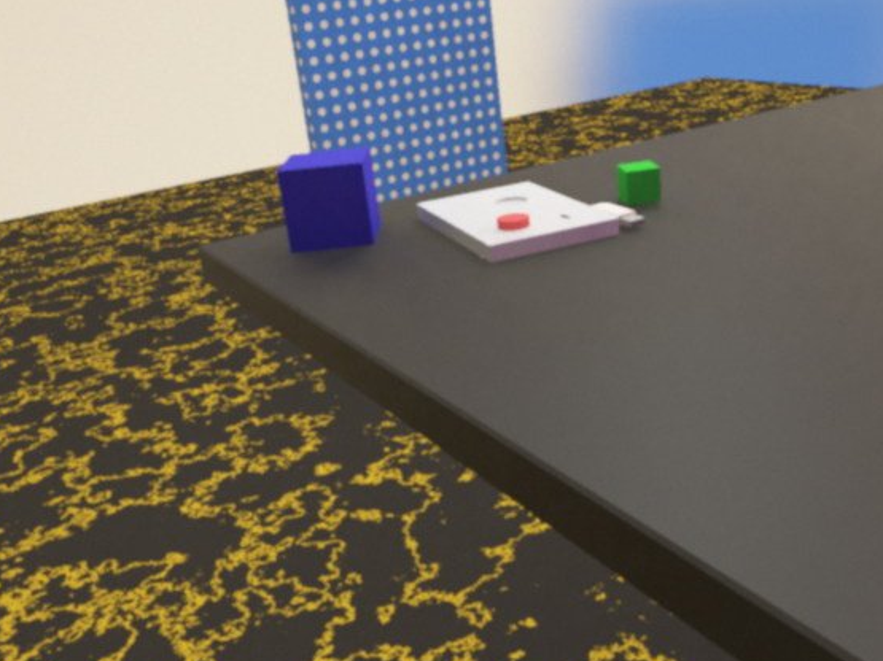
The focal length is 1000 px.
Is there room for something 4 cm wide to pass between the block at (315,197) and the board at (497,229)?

no

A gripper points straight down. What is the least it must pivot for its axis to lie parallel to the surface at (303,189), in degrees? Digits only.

0

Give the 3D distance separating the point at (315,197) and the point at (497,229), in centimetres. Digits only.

13

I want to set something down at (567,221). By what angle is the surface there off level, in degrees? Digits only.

2

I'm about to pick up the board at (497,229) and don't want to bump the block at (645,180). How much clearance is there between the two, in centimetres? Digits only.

4

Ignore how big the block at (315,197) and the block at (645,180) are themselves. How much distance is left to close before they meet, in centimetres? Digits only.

19

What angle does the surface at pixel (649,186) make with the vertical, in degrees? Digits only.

0

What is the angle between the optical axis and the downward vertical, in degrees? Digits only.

69

